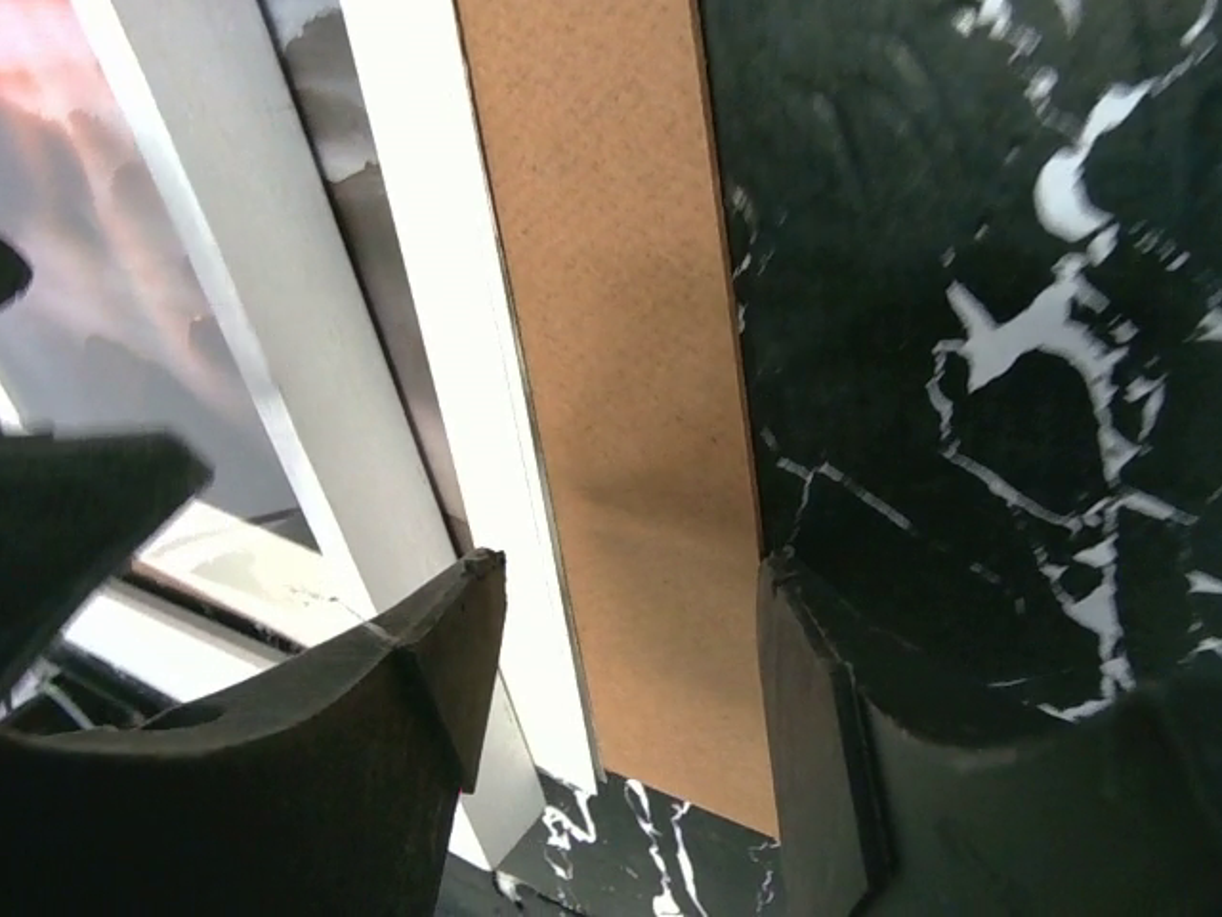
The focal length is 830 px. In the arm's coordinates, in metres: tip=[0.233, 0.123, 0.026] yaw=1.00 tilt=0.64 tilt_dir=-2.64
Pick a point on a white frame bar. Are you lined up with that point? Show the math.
White frame bar: pixel (451, 182)
Where the gripper would land if lowered straight down: (666, 526)
Error right in the picture: about -0.041 m
Error up in the picture: about 0.060 m
Picture right, in the arm's axes = (cos(yaw), sin(yaw)) = (cos(1.00), sin(1.00)) = (0.540, 0.841)
Picture up, in the arm's axes = (-sin(yaw), cos(yaw)) = (-0.841, 0.540)
Move = error right * picture right + error up * picture up = -0.041 * (0.540, 0.841) + 0.060 * (-0.841, 0.540) = (-0.073, -0.002) m
Goal = tip + move = (0.233, 0.123) + (-0.073, -0.002) = (0.160, 0.121) m
Distance to move = sqrt((-0.073)^2 + (-0.002)^2) = 0.073 m
Lined up (within 0.02 m)? 0.073 >= 0.02, so no
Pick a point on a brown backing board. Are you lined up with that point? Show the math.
Brown backing board: pixel (587, 71)
Where the gripper would land if lowered straight down: (666, 526)
Error right in the picture: about -0.013 m
Error up in the picture: about 0.080 m
Picture right, in the arm's axes = (cos(yaw), sin(yaw)) = (cos(1.00), sin(1.00)) = (0.540, 0.841)
Picture up, in the arm's axes = (-sin(yaw), cos(yaw)) = (-0.841, 0.540)
Move = error right * picture right + error up * picture up = -0.013 * (0.540, 0.841) + 0.080 * (-0.841, 0.540) = (-0.074, 0.032) m
Goal = tip + move = (0.233, 0.123) + (-0.074, 0.032) = (0.159, 0.155) m
Distance to move = sqrt((-0.074)^2 + 0.032^2) = 0.081 m
Lined up (within 0.02 m)? 0.081 >= 0.02, so no
